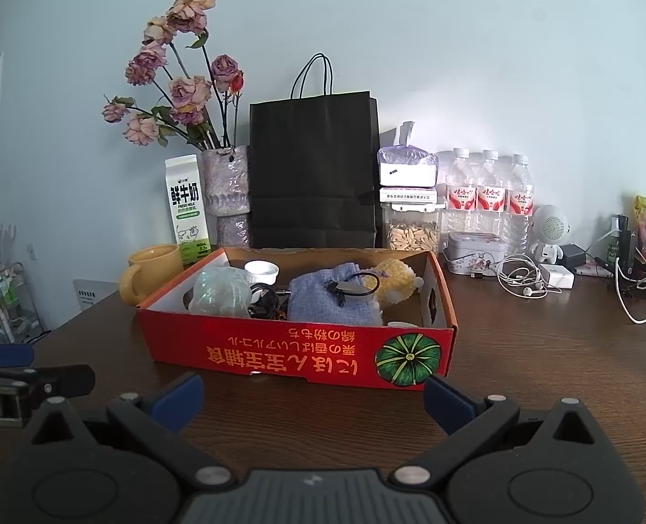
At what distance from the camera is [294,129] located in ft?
2.048

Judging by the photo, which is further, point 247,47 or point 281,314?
point 247,47

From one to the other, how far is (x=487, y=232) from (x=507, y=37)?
43.9cm

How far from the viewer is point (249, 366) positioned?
32.2 cm

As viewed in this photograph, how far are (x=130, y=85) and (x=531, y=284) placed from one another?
1.130 meters

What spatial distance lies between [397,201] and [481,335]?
0.930 ft

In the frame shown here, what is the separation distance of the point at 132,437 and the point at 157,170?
0.959 m

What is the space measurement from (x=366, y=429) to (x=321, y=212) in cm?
46.2

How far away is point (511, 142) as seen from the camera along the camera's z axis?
1.960 feet

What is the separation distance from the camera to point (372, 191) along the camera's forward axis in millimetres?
603

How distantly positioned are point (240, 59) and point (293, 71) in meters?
0.142

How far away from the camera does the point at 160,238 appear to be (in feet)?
3.062

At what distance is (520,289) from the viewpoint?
1.655 feet

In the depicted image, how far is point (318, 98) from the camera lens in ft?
1.954

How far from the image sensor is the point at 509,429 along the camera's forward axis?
0.072 metres

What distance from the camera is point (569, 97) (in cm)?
51.9

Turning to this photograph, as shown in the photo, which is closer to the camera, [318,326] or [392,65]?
[318,326]

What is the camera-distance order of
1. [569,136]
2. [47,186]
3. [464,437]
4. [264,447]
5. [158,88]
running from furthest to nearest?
[47,186] → [158,88] → [569,136] → [264,447] → [464,437]

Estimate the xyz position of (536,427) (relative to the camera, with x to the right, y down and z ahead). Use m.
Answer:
(0.059, 0.043, 0.071)

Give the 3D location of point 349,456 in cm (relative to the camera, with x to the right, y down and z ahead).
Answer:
(2.1, 14.8, 22.9)

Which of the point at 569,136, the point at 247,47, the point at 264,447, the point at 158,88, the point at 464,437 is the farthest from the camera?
the point at 158,88

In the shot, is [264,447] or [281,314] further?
[281,314]

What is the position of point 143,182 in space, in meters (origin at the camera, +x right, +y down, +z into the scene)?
(-0.530, -0.250, 0.892)
